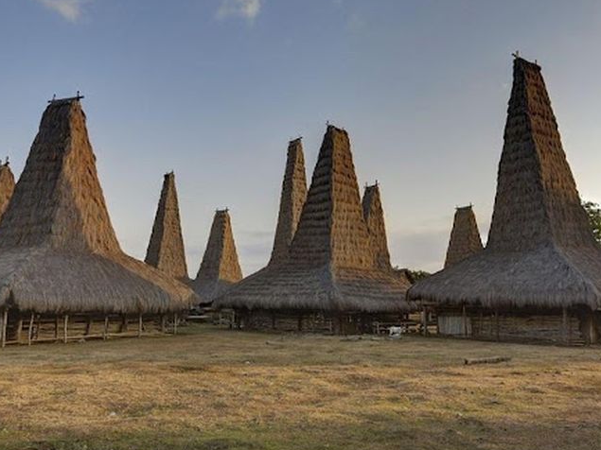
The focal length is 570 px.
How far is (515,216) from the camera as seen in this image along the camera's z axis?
78.9 ft

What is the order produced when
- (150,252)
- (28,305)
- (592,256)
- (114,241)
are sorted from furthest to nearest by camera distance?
(150,252)
(114,241)
(592,256)
(28,305)

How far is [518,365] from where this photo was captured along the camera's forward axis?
12.8 metres

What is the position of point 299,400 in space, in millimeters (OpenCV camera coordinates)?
(-12, 2596, 8436)

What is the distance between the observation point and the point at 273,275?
2813 cm

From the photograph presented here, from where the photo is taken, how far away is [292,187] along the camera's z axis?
127ft

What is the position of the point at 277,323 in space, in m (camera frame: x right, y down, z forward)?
(-1.07, 4.69, 27.08)

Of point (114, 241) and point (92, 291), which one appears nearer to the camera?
point (92, 291)

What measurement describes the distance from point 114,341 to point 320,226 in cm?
1126

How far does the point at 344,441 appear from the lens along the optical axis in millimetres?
6048

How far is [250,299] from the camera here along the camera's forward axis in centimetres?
2668

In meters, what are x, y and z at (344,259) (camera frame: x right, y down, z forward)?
(2.08, 1.65, 27.18)

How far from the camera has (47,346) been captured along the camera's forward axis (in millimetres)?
18981

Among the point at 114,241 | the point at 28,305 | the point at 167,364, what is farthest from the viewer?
the point at 114,241

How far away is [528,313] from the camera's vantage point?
2102cm

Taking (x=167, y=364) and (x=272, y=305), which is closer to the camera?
(x=167, y=364)

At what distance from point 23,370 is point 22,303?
6729 millimetres

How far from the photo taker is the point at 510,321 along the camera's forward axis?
71.2ft

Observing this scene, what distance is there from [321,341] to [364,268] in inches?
328

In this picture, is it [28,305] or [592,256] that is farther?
[592,256]

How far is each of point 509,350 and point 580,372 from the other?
5.71 meters

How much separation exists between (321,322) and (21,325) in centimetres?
1191

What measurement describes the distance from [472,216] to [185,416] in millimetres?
37562
